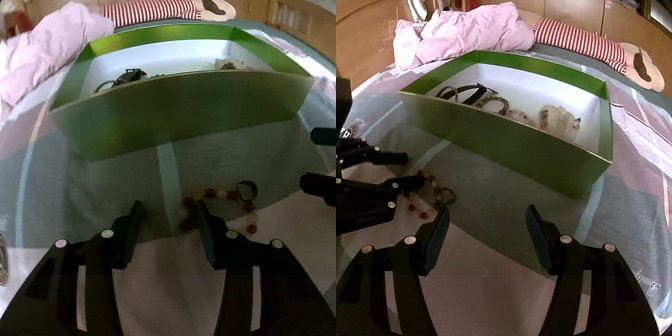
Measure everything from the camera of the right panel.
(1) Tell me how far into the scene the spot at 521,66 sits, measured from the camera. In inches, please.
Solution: 10.5 inches.
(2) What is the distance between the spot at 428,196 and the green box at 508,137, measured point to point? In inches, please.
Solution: 4.3 inches.
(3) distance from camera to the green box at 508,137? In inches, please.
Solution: 5.8 inches.
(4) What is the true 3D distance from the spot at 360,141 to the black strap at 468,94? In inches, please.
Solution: 8.2 inches.
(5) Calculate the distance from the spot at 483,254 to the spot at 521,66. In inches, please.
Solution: 12.4 inches.
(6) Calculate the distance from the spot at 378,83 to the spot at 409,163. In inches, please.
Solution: 18.7 inches.
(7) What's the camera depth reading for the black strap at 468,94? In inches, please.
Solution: 10.9 inches.
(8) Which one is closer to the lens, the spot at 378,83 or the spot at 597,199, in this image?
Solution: The spot at 597,199.
